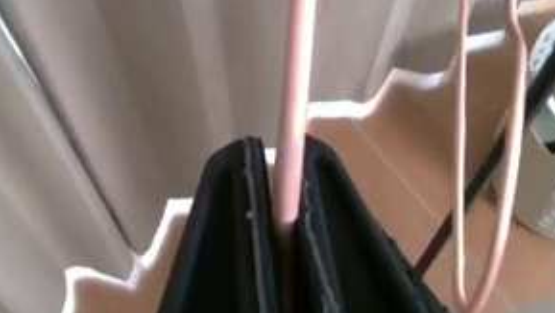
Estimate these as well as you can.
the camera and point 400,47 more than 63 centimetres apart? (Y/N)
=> Y
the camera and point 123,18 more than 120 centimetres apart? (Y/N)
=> N
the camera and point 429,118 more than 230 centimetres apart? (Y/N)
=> N
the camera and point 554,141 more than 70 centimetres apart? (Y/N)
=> Y
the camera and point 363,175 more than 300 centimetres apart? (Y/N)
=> N
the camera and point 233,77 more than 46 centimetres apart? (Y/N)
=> Y
